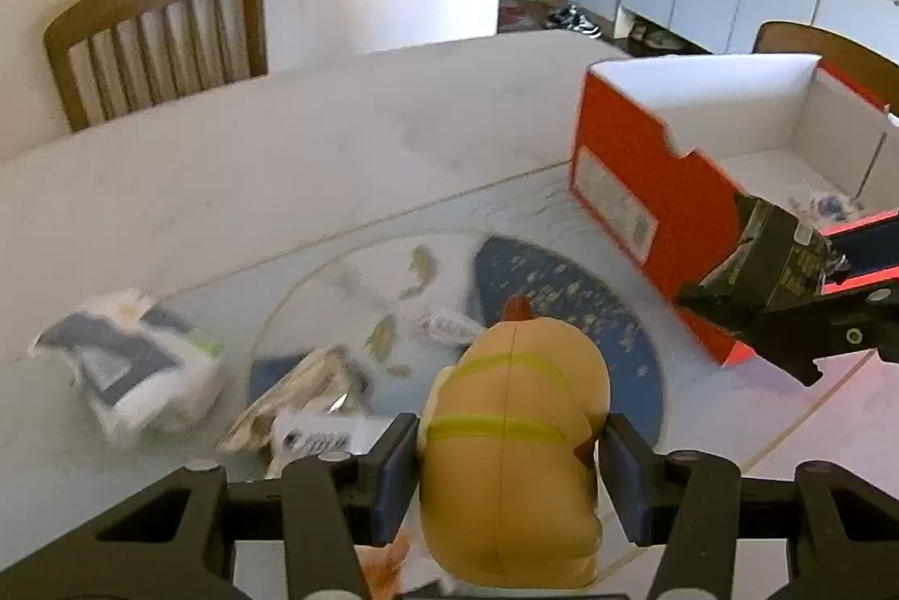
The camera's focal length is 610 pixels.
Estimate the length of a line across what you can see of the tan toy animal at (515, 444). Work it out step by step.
True size: about 3.9 cm
Opposite edges: (417, 439), (591, 449)
Size in the image = sqrt((591 - 417)^2 + (449 - 439)^2) = 174 px
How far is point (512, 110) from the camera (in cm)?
57.5
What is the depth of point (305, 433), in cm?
25.3
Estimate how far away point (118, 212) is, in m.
0.417
